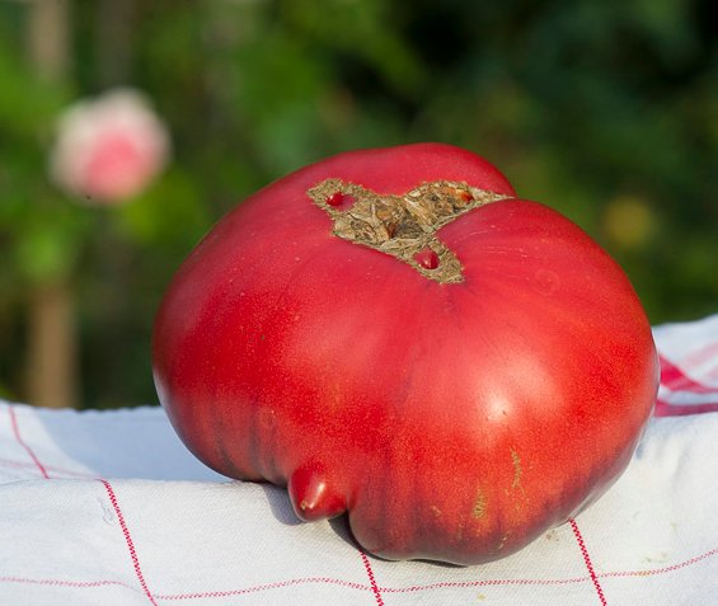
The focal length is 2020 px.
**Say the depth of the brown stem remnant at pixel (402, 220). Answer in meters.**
0.503 m

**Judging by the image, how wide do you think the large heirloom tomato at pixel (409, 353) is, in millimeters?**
119 mm

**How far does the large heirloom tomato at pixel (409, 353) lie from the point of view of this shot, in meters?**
0.475 m

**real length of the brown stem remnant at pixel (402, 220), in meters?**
0.049 m

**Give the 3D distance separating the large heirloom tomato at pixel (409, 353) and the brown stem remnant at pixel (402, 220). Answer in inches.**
1.7 in

